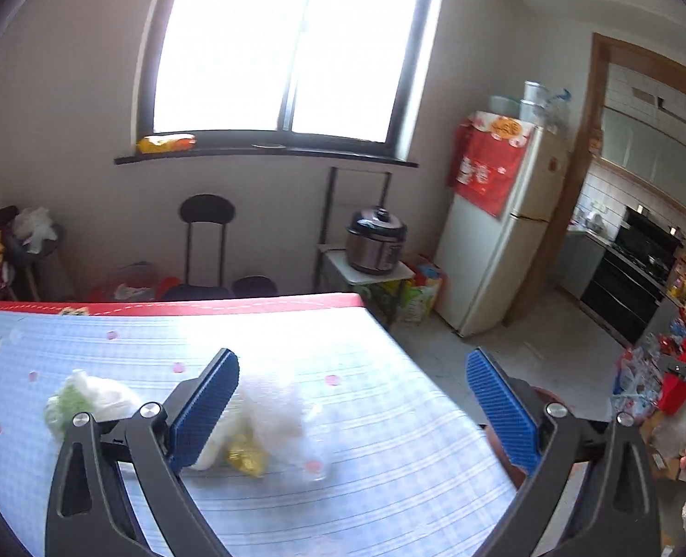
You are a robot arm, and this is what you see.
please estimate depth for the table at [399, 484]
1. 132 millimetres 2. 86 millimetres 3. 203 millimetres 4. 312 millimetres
4
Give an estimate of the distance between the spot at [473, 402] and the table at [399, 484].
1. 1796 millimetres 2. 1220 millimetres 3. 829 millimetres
2
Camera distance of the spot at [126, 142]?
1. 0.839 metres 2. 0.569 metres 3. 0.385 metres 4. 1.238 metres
1
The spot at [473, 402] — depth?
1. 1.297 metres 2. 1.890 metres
1
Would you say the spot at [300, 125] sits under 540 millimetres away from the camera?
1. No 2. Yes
1
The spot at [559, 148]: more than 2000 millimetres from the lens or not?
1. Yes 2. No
2
